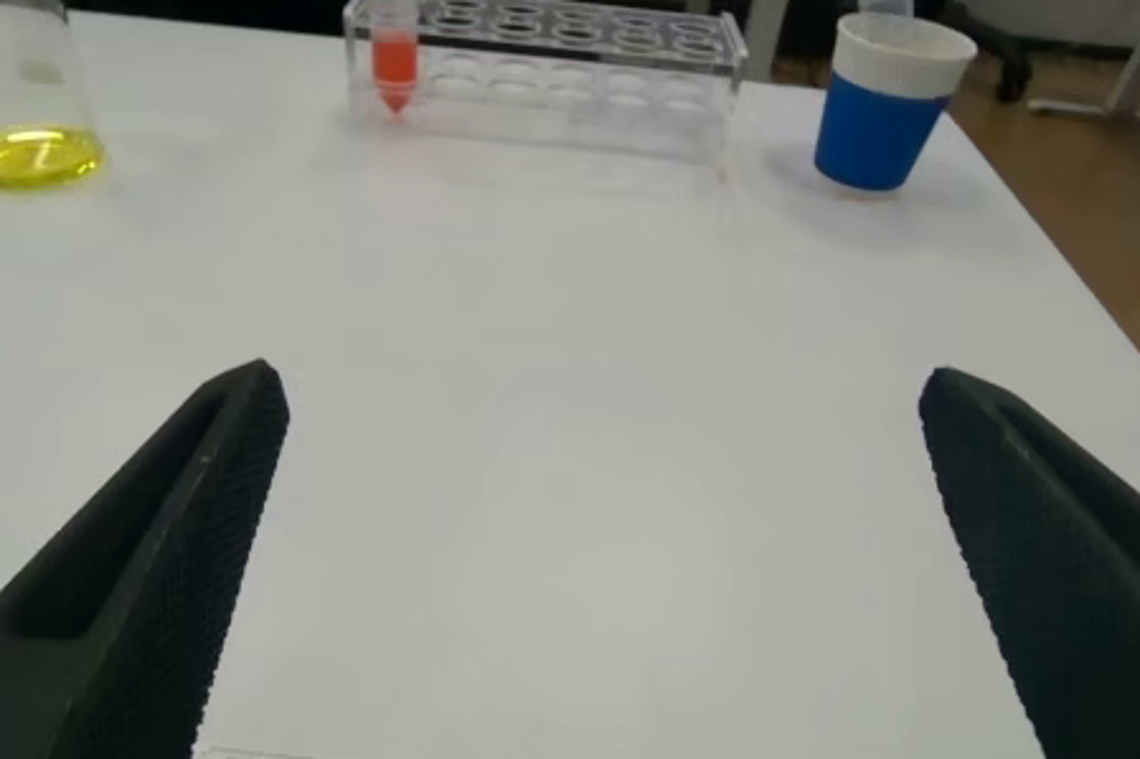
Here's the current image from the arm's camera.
1. So how long's the blue paper cup? (Unit: inches)
4 in
2. Would the blue paper cup make it through a 1.1 in-wide passage?
nope
